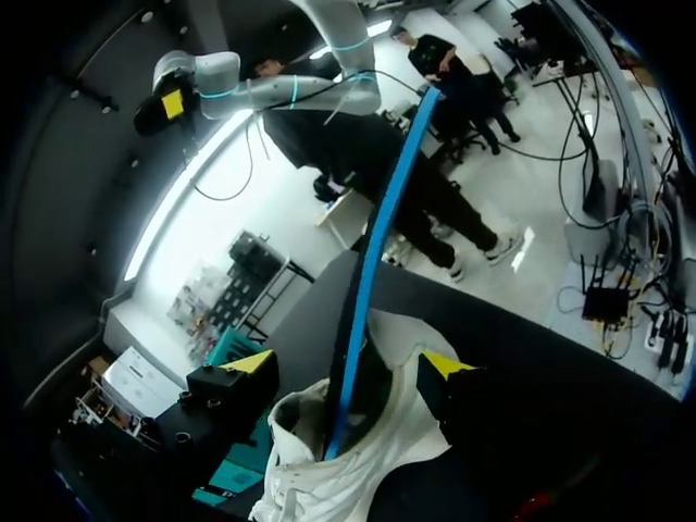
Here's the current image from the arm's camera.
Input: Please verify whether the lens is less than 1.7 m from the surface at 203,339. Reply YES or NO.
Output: NO
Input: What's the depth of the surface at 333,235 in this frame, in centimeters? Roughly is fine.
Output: 304 cm
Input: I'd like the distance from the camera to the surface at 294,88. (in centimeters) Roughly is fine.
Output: 47 cm
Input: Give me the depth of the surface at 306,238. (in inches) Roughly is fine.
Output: 116 in
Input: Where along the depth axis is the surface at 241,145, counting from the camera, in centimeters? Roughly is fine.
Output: 256 cm
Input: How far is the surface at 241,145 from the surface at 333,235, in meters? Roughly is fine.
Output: 1.81 m
